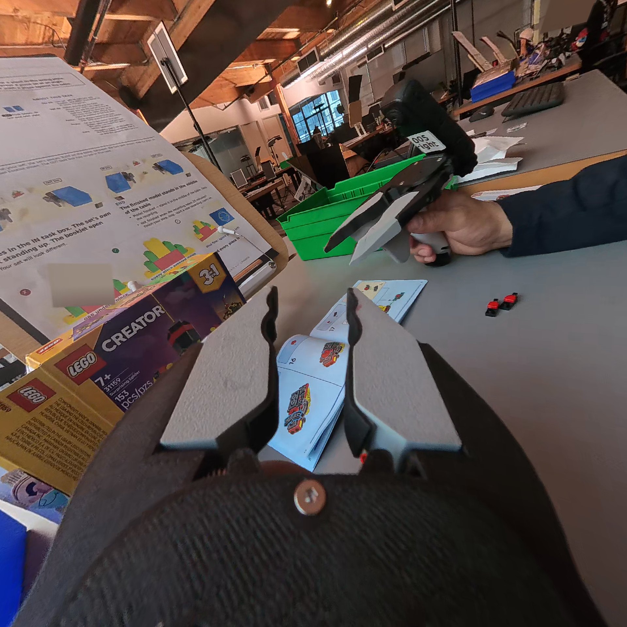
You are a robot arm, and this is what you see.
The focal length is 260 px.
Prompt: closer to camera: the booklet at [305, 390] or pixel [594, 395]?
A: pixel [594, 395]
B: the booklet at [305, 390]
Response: A

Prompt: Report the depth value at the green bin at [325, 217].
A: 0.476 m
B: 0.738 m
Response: A

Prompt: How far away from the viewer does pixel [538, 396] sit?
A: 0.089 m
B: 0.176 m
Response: B

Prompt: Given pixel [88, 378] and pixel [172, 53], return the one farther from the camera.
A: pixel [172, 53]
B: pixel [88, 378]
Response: A

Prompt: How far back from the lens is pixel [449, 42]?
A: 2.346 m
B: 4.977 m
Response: B

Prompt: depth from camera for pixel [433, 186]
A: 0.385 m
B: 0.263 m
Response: B

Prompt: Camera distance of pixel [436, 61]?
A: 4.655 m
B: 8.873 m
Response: A

